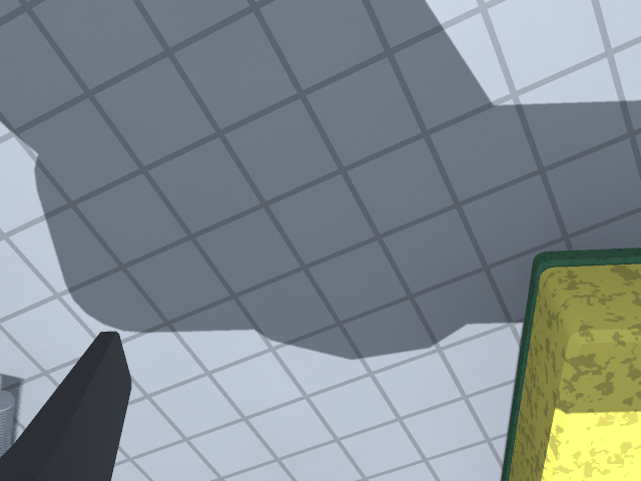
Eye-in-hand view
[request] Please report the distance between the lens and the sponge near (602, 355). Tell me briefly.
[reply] Its depth is about 6.0 inches.
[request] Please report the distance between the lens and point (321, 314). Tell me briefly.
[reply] Its depth is about 7.4 inches.
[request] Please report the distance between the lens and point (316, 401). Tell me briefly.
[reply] Its depth is about 8.2 inches.
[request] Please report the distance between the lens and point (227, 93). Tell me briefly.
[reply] Its depth is about 6.1 inches.
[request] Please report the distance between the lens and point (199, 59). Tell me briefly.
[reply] Its depth is about 5.9 inches.
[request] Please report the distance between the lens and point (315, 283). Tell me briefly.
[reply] Its depth is about 7.2 inches.
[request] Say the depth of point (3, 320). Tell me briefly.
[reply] Approximately 7.5 inches.
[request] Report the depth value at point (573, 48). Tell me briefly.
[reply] 5.8 inches, roughly.
